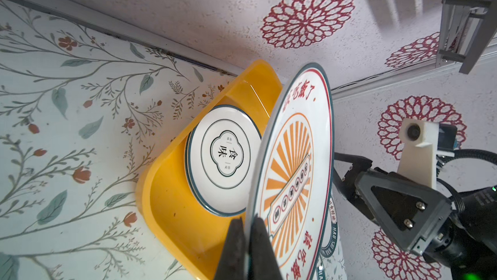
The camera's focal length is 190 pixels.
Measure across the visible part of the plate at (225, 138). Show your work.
Real size ≈ 17.0 cm
Edges: (208, 210), (231, 106)
Size in the image = √((231 - 208)² + (210 - 106)²) = 107 px
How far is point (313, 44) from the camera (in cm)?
45.3
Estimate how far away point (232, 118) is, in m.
0.37
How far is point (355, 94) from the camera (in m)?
0.74
